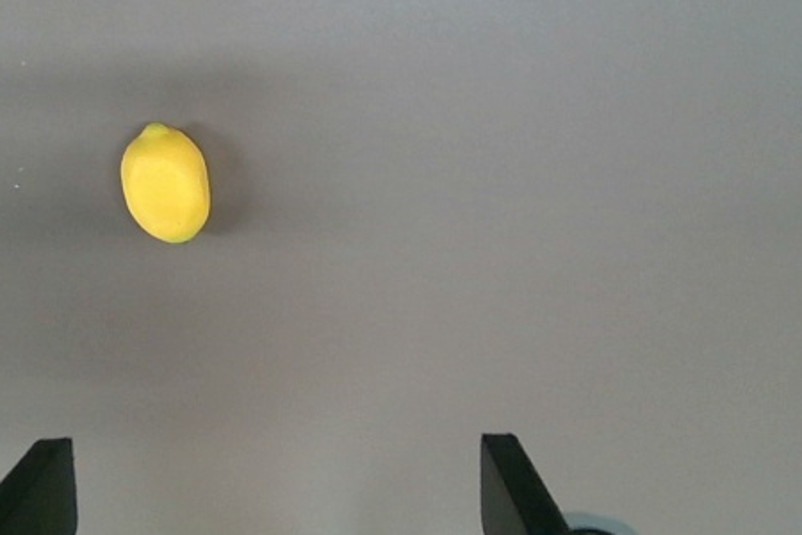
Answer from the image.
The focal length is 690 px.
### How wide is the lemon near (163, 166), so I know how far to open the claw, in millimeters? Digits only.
60

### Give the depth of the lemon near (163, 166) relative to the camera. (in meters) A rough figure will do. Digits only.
0.49

